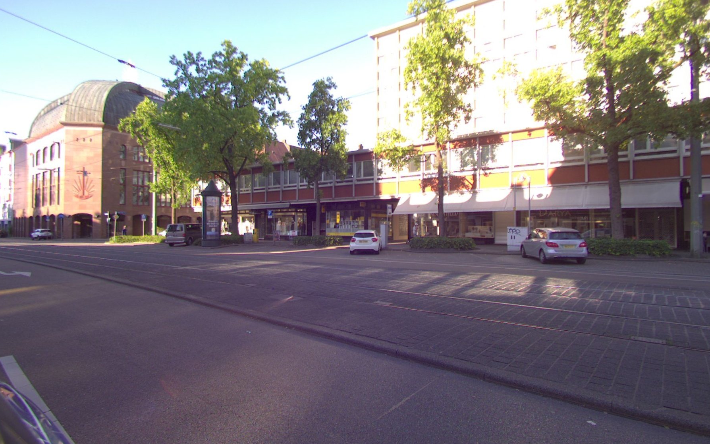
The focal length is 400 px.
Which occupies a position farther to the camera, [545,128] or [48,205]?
[48,205]

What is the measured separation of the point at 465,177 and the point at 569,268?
47.2 feet

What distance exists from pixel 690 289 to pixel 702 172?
13177 millimetres

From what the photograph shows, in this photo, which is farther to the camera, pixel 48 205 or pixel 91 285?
pixel 48 205

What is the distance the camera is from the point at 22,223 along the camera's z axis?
69.7 metres

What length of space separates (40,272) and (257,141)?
21.4 metres

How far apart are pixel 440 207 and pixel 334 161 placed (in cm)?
1137

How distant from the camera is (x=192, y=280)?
10.4 meters

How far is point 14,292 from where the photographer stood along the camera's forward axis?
8843 millimetres

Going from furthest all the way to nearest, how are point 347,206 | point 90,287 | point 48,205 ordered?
point 48,205 > point 347,206 > point 90,287

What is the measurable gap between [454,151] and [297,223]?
1958 centimetres

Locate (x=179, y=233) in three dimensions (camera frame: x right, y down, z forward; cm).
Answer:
(-1495, 99, 3352)

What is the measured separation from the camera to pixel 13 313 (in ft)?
22.0

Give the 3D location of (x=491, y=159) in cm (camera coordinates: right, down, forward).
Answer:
(968, -428, 2826)

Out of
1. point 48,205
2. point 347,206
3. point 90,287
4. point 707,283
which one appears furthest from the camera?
point 48,205

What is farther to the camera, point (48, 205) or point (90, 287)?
point (48, 205)

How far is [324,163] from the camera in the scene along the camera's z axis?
3408 centimetres

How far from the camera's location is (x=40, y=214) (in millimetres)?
62416

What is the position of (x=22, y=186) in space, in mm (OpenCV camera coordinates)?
(-63599, -6605, 74542)

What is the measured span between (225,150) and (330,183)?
986 centimetres

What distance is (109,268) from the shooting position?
13.4 m

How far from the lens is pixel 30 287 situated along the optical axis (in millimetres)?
9588

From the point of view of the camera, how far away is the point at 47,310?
6.89m
